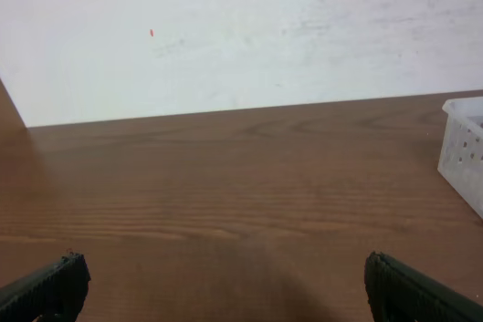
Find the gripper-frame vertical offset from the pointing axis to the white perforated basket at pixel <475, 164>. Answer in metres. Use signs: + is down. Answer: 0.058
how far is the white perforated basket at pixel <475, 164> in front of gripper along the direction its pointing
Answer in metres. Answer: 0.195
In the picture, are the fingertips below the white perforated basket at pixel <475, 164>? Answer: yes
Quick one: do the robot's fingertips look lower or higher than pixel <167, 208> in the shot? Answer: lower
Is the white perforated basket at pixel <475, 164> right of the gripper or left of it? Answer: right
